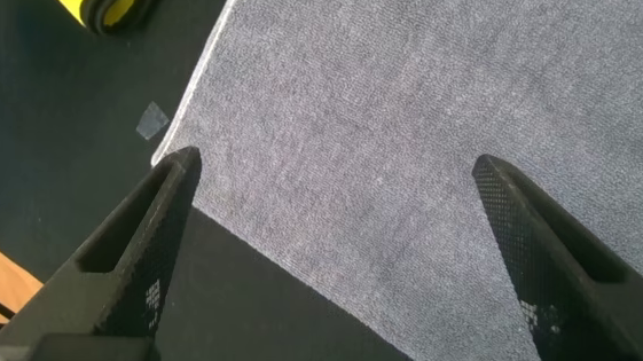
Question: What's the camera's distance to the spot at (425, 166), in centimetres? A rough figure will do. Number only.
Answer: 22

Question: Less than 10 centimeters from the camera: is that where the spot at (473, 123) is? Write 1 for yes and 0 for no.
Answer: 0

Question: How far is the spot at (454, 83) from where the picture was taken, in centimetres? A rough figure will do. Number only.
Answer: 20

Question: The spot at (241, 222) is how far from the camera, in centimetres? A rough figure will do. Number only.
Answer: 26

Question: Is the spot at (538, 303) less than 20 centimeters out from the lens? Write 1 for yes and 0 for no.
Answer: 1

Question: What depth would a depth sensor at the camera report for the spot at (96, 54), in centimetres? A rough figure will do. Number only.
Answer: 28

